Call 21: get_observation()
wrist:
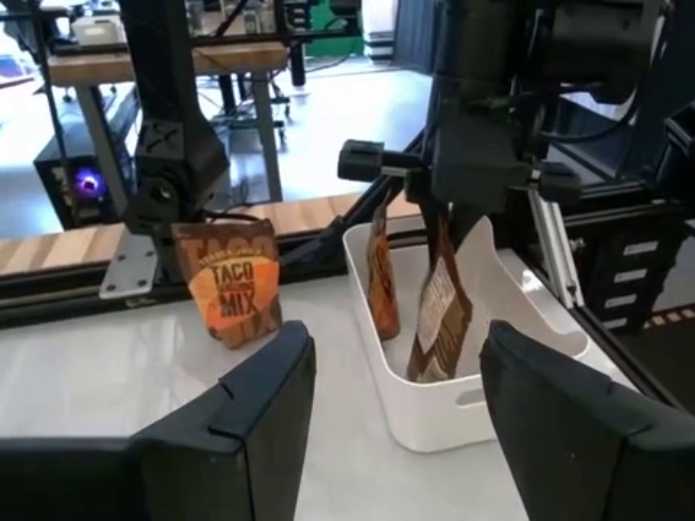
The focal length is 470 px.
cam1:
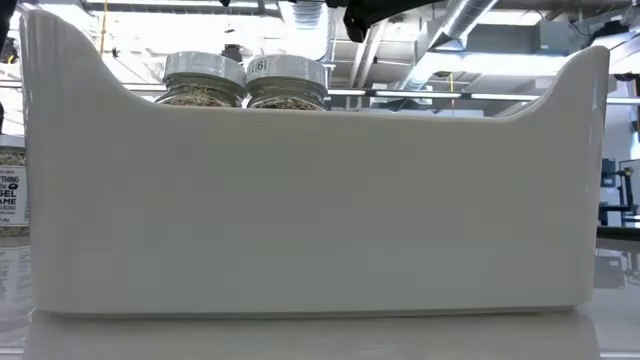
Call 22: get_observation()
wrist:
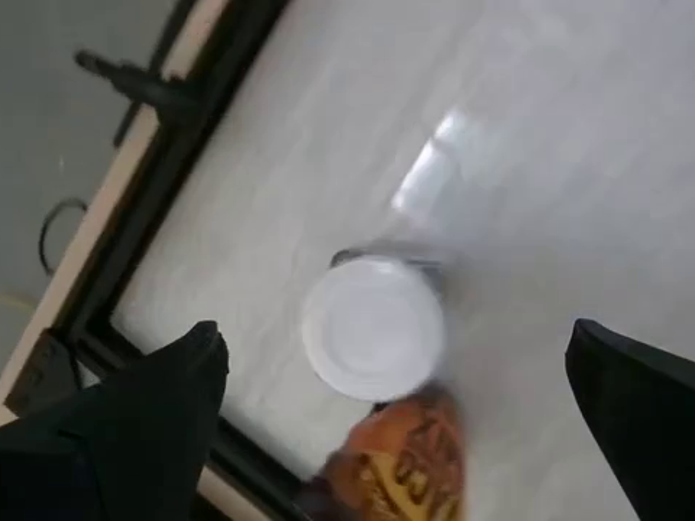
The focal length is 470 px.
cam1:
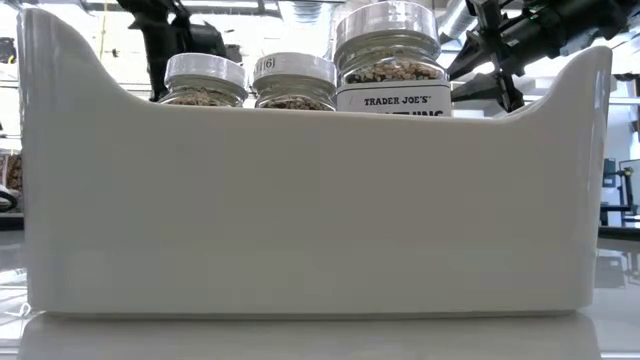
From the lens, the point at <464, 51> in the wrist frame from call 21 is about 11.1in away.
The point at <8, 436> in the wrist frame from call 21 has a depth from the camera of 13.4in.
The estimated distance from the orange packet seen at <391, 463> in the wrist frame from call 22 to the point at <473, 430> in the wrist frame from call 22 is 3.5in.
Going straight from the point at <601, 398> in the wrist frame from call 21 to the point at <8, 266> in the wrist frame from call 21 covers 24.9in.
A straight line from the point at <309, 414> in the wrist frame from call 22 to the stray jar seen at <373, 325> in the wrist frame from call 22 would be 5.7in long.
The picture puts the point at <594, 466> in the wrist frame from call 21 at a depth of 2.5in.
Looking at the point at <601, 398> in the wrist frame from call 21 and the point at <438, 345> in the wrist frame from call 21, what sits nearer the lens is the point at <601, 398> in the wrist frame from call 21.
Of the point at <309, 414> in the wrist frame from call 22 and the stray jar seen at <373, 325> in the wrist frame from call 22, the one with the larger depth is the point at <309, 414> in the wrist frame from call 22.
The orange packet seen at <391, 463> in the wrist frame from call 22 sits 7.0in from the camera.
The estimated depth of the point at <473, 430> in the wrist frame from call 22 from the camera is 9.8in.
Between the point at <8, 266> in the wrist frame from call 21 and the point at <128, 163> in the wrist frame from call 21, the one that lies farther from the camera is the point at <128, 163> in the wrist frame from call 21.
